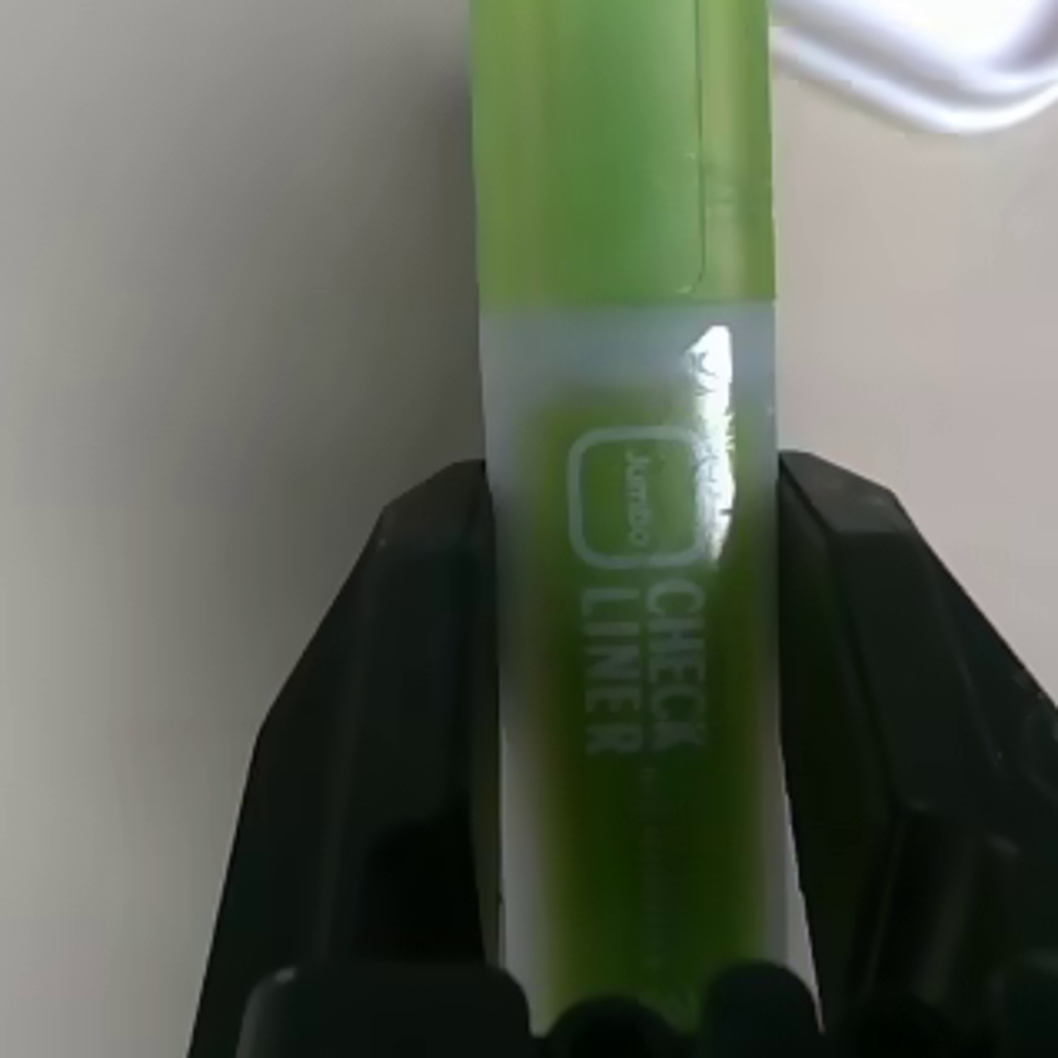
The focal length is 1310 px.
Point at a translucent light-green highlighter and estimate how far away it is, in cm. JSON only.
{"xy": [623, 321], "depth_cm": 10.7}
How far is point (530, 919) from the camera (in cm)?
11.3
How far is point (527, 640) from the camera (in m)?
0.110
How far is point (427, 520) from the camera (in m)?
0.108
